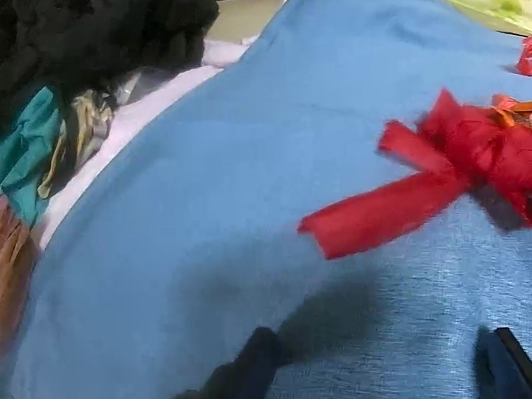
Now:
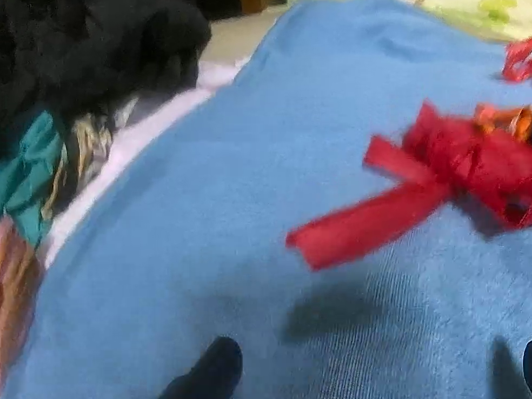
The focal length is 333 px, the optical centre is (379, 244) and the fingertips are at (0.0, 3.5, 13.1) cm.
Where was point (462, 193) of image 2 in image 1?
[481, 186]
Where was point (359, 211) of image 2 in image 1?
[375, 199]
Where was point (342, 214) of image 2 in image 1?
[357, 202]
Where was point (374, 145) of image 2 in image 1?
[389, 132]
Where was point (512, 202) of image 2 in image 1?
out of view
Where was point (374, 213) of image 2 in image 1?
[391, 202]
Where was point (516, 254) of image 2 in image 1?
out of view
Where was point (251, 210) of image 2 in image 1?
[259, 194]
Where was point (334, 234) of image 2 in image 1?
[349, 222]
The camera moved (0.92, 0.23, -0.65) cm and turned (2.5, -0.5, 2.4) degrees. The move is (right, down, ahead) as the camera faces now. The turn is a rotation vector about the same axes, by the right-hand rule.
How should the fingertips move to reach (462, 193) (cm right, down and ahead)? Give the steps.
Same point in image 1: (481, 186)
Lens distortion: too large to triangulate
Estimated depth ≈ 18.9 cm
Right of the camera = (x - centre x) × depth / focal length = (462 - 379) × 18.9 / 333 = 4.7 cm
Down from the camera = (y - centre y) × depth / focal length = (193 - 244) × 18.9 / 333 = -2.9 cm
From the fingertips = (right, down, depth) - fingertips = (4.7, -2.9, 18.9) - (0.0, 3.5, 13.1) = (4.7, -6.4, 5.8) cm
Between the fingers? no
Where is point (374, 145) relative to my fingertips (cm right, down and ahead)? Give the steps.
Same point in image 1: (389, 132)
Lens distortion: too large to triangulate
Estimated depth ≈ 21.8 cm
Right of the camera ≈ -0.3 cm
Down from the camera ≈ -6.7 cm
From the fingertips = (right, down, depth) - fingertips = (-0.3, -6.7, 21.8) - (0.0, 3.5, 13.1) = (-0.3, -10.2, 8.7) cm
Between the fingers? no
